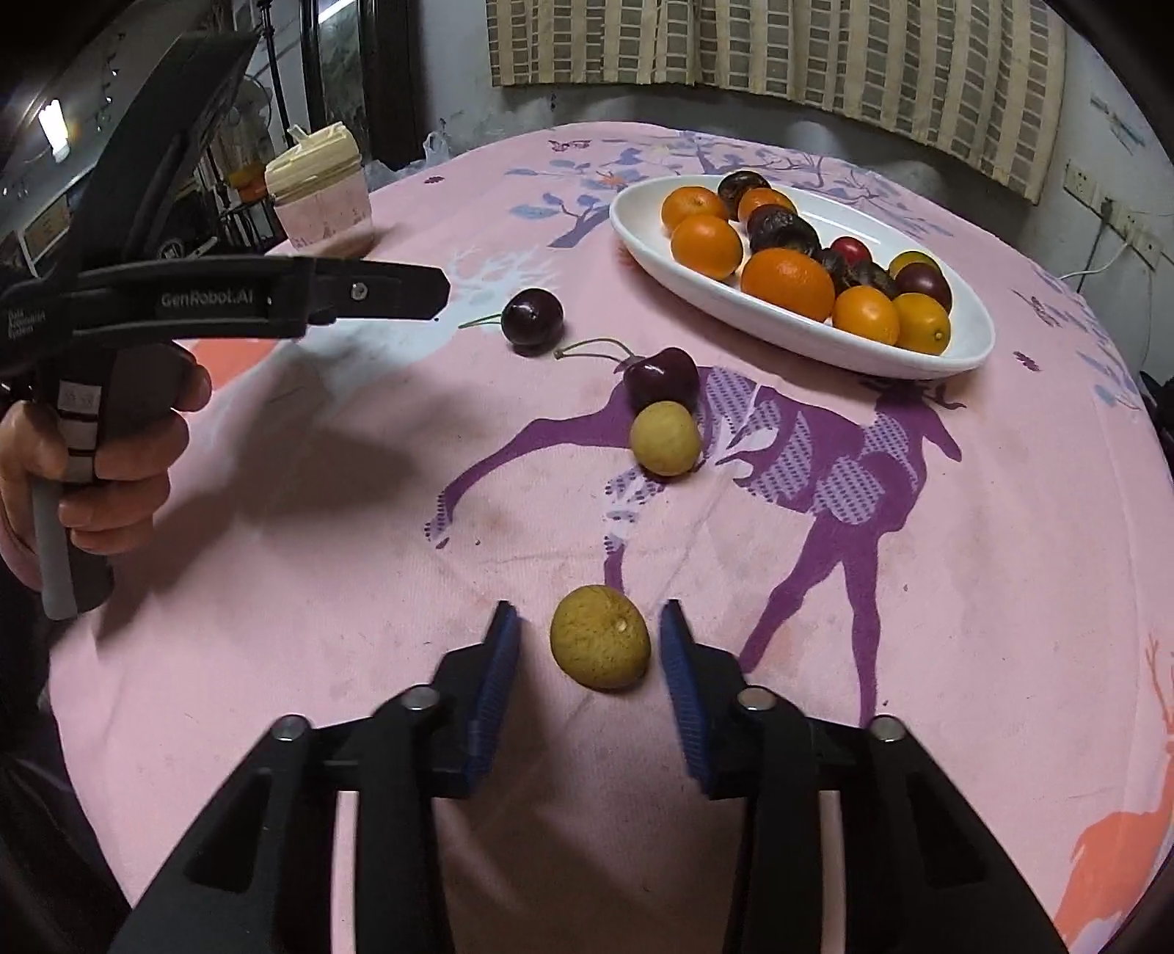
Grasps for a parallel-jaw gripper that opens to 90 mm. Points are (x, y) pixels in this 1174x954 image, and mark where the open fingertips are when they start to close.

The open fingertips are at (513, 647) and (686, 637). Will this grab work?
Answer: Yes

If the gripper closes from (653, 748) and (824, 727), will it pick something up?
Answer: No

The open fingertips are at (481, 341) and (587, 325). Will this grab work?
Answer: Yes

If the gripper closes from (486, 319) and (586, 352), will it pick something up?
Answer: Yes

